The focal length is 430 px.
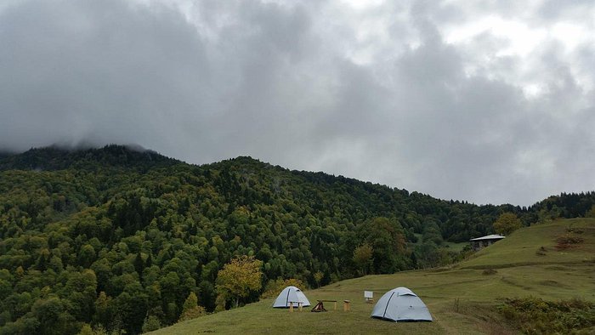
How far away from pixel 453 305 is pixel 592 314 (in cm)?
1230

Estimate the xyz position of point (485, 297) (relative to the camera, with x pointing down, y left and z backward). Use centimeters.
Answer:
(1512, -2197, -4988)

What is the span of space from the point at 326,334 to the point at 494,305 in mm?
23056

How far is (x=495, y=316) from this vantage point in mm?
40438

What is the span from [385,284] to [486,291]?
69.6 ft

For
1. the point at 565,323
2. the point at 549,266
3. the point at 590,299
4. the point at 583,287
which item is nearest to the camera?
the point at 565,323

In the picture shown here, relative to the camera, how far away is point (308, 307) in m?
47.3

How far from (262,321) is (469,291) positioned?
3282 cm

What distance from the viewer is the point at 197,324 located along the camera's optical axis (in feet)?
129

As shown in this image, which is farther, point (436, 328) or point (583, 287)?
point (583, 287)

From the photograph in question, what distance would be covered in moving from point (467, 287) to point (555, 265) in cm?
2840

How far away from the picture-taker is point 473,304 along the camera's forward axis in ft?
143

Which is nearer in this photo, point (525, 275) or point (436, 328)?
point (436, 328)

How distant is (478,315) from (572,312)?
9959 mm

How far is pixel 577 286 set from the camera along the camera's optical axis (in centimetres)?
5891

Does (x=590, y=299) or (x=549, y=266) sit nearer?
(x=590, y=299)

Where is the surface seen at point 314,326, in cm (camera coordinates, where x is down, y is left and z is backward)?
(1200, -131, -3219)

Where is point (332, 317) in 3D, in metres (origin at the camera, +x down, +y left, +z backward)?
(12.77, -3.00, -36.38)

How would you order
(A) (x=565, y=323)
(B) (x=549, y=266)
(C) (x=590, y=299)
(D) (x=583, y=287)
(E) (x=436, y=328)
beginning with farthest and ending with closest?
(B) (x=549, y=266) → (D) (x=583, y=287) → (C) (x=590, y=299) → (A) (x=565, y=323) → (E) (x=436, y=328)

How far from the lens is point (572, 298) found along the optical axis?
156ft

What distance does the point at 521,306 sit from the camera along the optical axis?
140 ft

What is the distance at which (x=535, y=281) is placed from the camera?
62.2 metres

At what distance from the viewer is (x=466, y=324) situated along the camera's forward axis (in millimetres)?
34406
